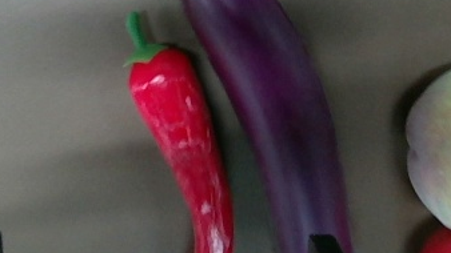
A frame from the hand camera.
In a horizontally flipped copy of this photo, is the red chili pepper at <166, 89> to the right or left of the eggplant?
1: left
2: right
2
If I nudge the eggplant closer to the red chili pepper at <166, 89>, which way does it travel in the photo, right or left?
1: left
2: right
1
